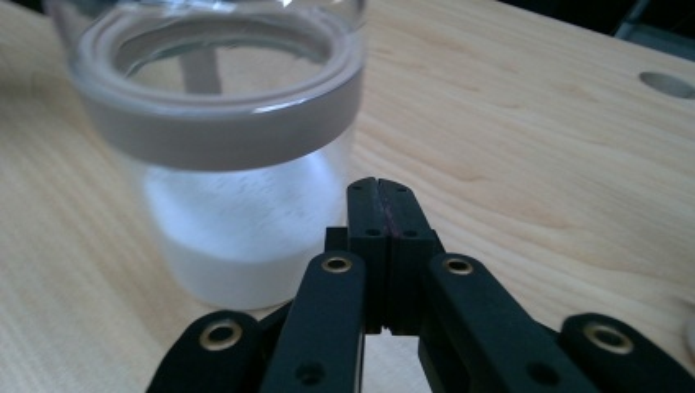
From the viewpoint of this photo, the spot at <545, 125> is 255 mm away.
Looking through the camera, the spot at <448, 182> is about 204 mm away.
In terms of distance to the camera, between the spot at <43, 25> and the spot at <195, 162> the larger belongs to the spot at <43, 25>.
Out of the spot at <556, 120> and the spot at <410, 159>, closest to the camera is the spot at <410, 159>.
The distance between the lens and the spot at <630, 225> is 192 mm.
